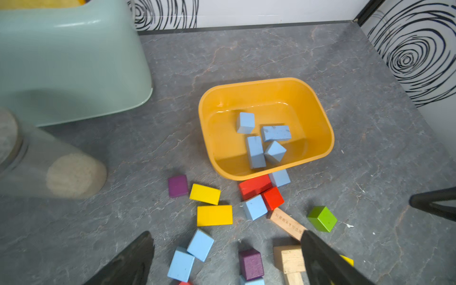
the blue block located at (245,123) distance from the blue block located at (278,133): 7.8 cm
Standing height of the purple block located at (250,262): 2.9 cm
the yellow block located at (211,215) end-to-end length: 5.9 cm
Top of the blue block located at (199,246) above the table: 3.0 cm
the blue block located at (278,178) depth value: 29.3 cm
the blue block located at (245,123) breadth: 3.6 cm
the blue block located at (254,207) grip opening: 3.6 cm
